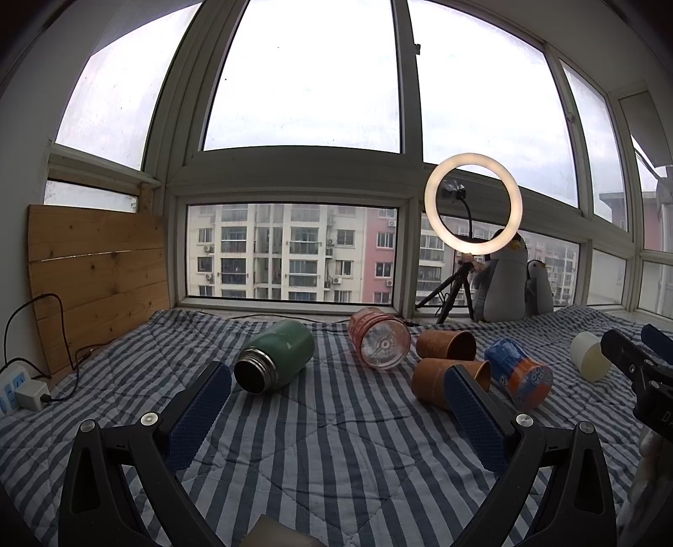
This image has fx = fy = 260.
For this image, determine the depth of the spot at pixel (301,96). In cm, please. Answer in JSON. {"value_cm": 61}
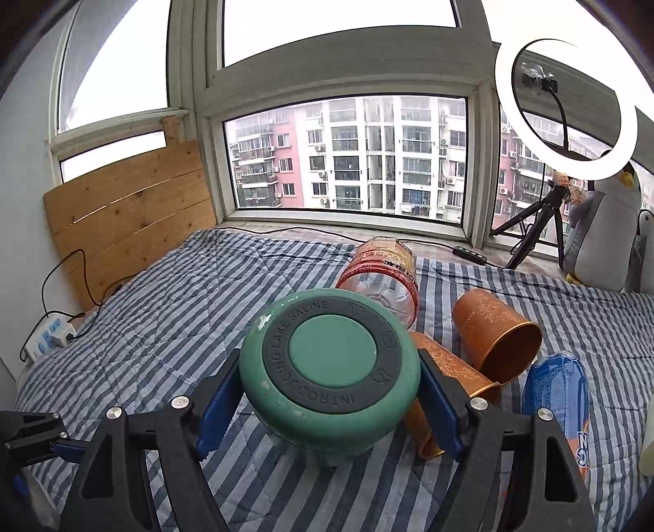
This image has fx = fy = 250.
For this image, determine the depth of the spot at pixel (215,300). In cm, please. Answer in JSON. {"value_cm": 34}
